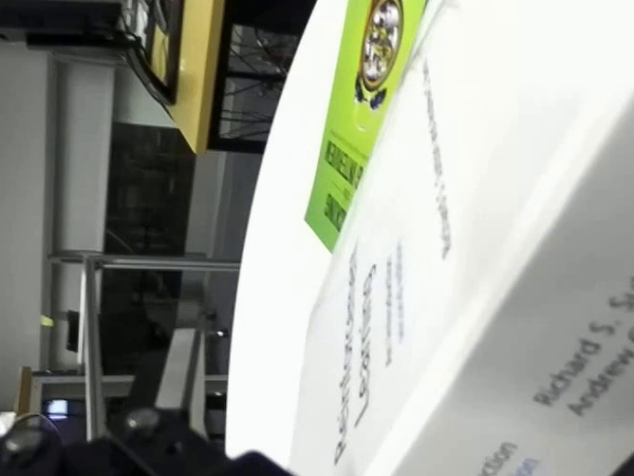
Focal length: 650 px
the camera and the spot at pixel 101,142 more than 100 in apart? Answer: yes
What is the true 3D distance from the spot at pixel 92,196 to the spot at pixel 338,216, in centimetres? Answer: Between the spot at pixel 92,196 and the spot at pixel 338,216, the distance is 396.0 cm.
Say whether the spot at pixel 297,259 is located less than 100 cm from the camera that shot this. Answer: yes
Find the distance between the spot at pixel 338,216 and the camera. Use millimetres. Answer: The spot at pixel 338,216 appears at a camera distance of 503 mm.
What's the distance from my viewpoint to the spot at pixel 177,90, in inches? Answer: The camera is separated from the spot at pixel 177,90 by 63.9 in.
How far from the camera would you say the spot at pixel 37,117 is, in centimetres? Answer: Along the camera's viewing axis, the spot at pixel 37,117 is 383.1 cm out.
